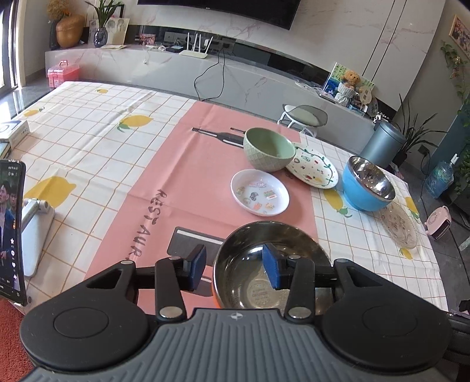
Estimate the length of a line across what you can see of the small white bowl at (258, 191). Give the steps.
Real span ≈ 9.5 cm
Edges: (231, 179), (287, 206)
Span in pixels = √((287 - 231)² + (206 - 179)²) = 62 px
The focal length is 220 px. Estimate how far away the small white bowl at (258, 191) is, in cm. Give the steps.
Depth = focal length · real span / span in pixels = 220 · 9.5 / 62 = 33.7 cm
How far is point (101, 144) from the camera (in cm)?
33.2
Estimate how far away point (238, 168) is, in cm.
37.9
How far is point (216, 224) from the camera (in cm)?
28.7
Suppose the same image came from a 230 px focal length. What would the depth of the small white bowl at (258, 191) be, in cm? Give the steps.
Depth = focal length · real span / span in pixels = 230 · 9.5 / 62 = 35.2 cm
